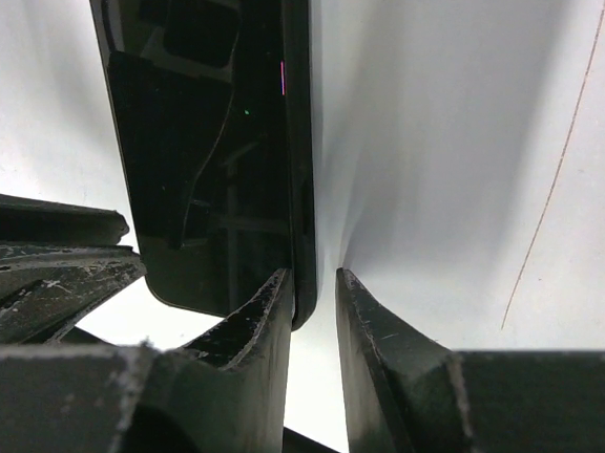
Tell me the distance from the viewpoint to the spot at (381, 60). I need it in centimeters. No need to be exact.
12 cm.
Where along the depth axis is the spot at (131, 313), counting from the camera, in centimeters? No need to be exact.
24 cm.
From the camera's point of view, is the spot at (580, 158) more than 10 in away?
Nope.
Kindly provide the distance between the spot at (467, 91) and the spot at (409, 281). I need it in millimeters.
66 mm.
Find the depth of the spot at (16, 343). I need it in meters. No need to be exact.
0.14 m.
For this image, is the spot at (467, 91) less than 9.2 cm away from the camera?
Nope.
